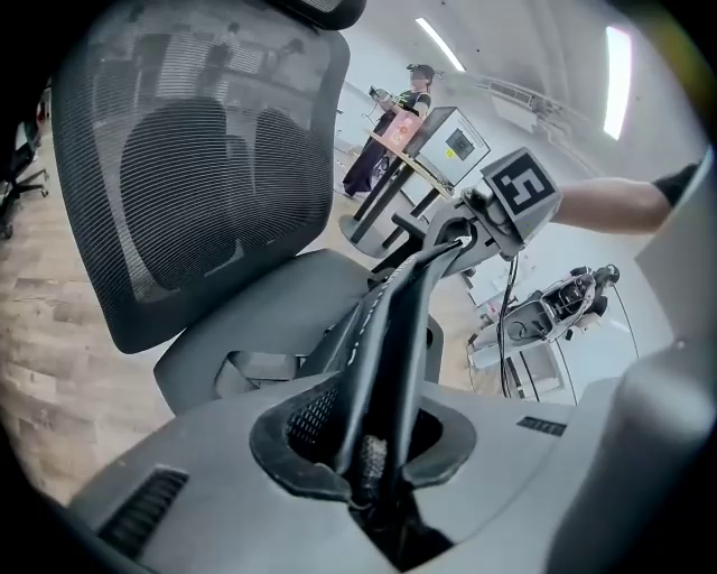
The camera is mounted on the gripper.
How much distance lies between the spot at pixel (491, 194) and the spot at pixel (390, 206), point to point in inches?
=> 111.5 in or so.
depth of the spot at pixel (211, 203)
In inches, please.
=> Approximately 6.2 in.
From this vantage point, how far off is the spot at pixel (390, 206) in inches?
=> I'd estimate 104.8 in.
